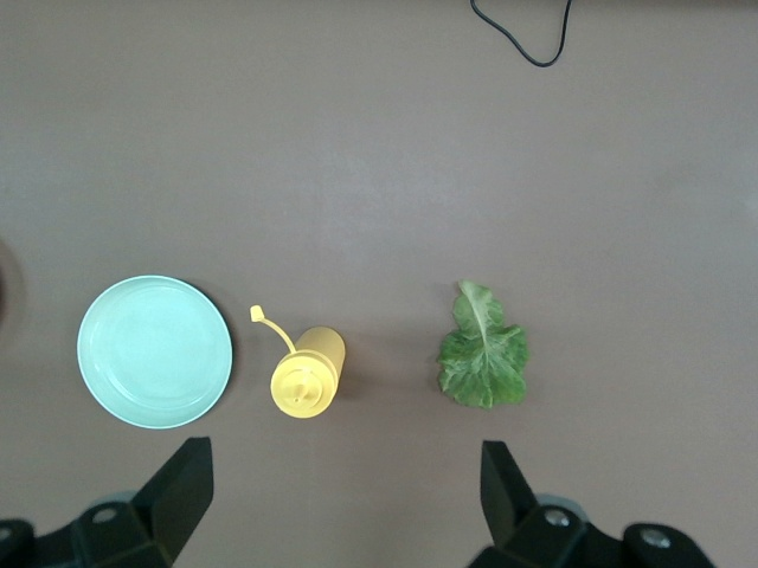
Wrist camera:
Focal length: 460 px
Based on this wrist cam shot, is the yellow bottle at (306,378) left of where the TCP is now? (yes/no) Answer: Yes.
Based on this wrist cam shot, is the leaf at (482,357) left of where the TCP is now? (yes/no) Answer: No.
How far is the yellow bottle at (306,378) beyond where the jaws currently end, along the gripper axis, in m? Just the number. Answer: 0.264
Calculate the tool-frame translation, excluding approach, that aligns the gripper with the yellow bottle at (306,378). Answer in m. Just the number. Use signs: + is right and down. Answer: (-0.058, 0.058)
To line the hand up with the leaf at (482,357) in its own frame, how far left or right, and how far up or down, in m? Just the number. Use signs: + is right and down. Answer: (0.142, 0.080)
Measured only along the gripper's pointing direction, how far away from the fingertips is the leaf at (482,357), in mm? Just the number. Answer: 410
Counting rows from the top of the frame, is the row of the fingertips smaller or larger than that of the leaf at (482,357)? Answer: Larger.
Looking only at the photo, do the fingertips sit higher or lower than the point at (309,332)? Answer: Lower.
